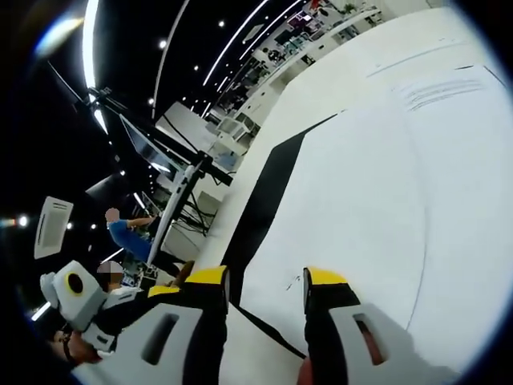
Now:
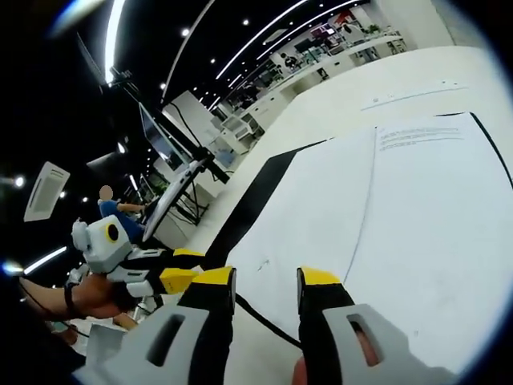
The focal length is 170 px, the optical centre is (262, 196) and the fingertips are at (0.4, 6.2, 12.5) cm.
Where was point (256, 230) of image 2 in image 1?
[274, 236]
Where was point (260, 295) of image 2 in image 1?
[294, 323]
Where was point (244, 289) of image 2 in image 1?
[273, 316]
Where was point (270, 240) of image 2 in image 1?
[296, 246]
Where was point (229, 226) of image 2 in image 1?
[243, 233]
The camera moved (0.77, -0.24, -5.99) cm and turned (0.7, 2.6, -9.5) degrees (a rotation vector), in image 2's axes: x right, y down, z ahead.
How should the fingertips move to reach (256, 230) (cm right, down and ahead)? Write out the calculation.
In image 1: (274, 236)
Lens distortion: small
With the camera's turn undone = (274, 236) rotated by (-0.7, -2.6, 9.5) degrees = (259, 239)
Disparity in y = 239 − 230 = 9 px, too small to triangulate
Estimated depth ≈ 26.4 cm
Right of the camera ≈ -1.1 cm
Down from the camera ≈ 5.4 cm
Offset = (right, down, depth) − fingertips = (-1.1, 5.4, 26.4) − (0.4, 6.2, 12.5) = (-1.5, -0.8, 13.9) cm
Between the fingers? no
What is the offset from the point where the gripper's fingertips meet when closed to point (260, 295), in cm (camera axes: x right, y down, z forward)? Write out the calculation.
In image 1: (294, 323)
Lens distortion: too large to triangulate
Estimated depth ≈ 16.7 cm
Right of the camera ≈ -0.3 cm
Down from the camera ≈ 11.1 cm
Offset = (right, down, depth) − fingertips = (-0.3, 11.1, 16.7) − (0.4, 6.2, 12.5) = (-0.7, 4.9, 4.2) cm
Between the fingers? no
